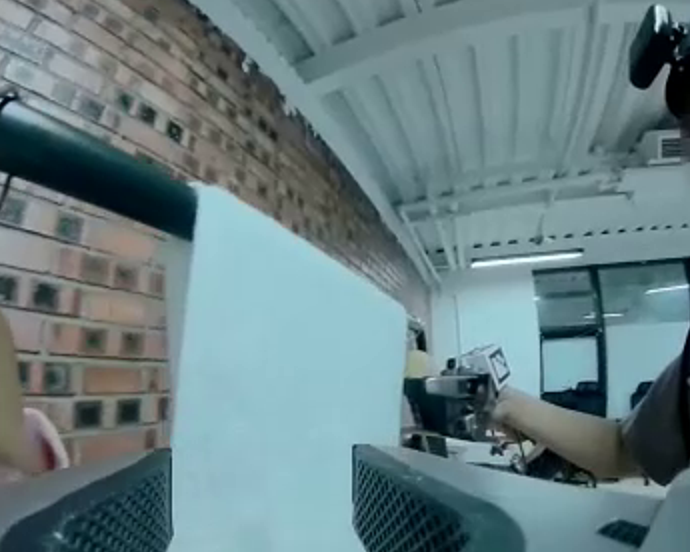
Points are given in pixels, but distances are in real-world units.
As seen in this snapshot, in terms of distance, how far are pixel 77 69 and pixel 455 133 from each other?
2138 millimetres

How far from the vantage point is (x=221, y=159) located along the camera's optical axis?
715mm

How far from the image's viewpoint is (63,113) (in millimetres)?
339

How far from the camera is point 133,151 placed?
18.59 inches

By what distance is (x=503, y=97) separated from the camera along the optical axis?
1683 millimetres

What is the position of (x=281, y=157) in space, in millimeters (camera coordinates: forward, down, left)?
(999, -415, 206)

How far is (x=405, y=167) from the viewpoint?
94.45 inches

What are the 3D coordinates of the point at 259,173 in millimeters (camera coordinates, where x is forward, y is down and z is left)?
(864, -316, 247)

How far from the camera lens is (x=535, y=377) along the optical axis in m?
3.54

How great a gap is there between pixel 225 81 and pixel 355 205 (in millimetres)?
1013

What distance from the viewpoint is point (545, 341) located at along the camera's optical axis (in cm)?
368.4

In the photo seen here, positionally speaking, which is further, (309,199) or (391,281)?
(391,281)

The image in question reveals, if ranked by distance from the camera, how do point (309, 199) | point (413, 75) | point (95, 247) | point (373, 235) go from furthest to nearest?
point (373, 235)
point (413, 75)
point (309, 199)
point (95, 247)

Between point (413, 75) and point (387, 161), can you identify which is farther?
point (387, 161)

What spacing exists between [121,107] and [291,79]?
36.21 inches

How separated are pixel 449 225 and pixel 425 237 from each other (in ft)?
1.90

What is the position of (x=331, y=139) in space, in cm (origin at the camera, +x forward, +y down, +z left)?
(147.9, -68.9, 4.9)

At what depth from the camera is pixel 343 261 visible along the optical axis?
139.9 centimetres

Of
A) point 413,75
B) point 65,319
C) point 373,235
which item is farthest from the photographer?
point 373,235

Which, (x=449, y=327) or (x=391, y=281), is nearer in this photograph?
(x=391, y=281)

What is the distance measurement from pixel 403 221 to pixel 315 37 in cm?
165.4

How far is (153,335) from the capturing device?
471mm

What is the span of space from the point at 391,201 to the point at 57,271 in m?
2.82
